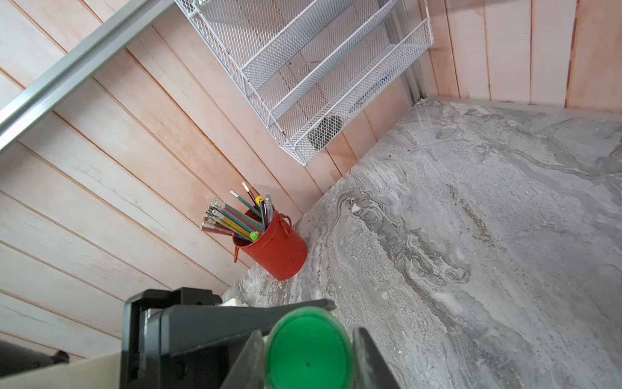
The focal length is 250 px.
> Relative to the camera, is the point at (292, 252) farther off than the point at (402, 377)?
yes
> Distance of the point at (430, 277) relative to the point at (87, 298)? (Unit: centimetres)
65.4cm
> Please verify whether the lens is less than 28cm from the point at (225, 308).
yes
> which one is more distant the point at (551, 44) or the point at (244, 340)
the point at (551, 44)
